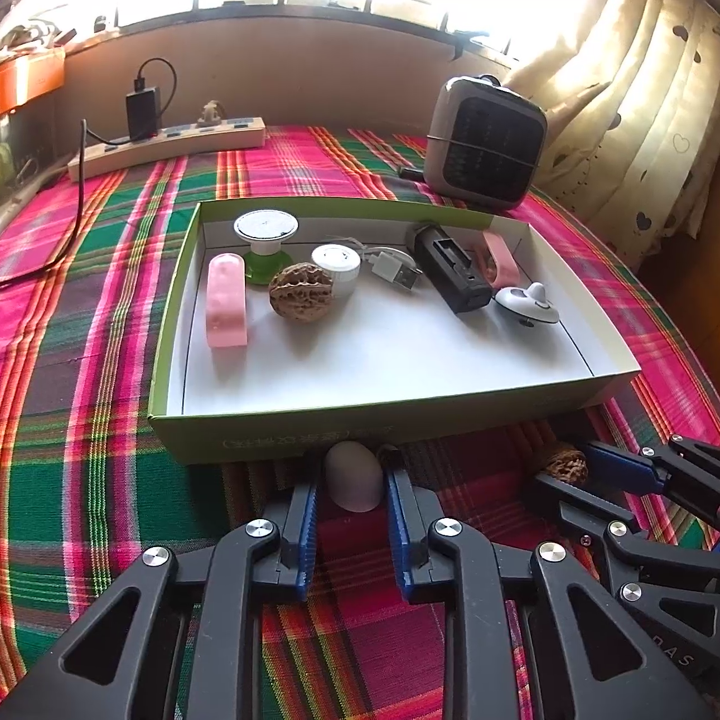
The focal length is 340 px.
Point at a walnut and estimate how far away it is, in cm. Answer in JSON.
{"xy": [302, 288], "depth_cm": 14.9}
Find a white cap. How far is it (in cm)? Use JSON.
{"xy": [339, 260], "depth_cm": 17.5}
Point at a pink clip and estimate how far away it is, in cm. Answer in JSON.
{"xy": [225, 290], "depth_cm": 14.2}
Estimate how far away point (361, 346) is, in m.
0.167
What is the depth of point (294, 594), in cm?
6.6
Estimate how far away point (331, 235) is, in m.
0.206
